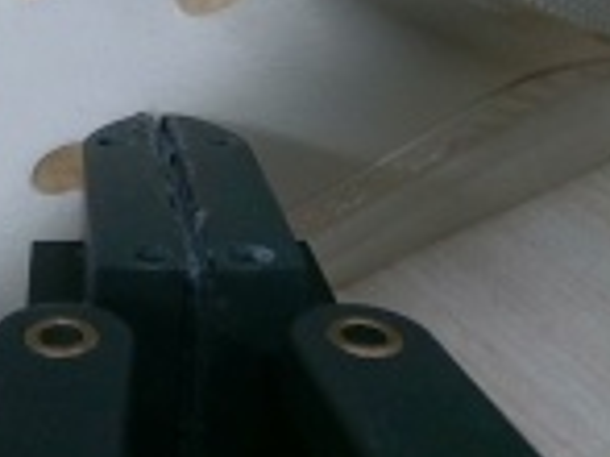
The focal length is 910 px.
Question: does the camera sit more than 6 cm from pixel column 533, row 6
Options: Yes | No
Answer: Yes

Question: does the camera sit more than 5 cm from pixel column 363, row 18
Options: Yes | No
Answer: Yes

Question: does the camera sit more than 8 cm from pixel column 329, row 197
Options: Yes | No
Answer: Yes

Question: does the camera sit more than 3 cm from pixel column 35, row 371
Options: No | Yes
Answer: Yes

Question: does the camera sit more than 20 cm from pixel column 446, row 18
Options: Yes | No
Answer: No

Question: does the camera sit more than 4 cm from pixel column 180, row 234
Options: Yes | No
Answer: Yes

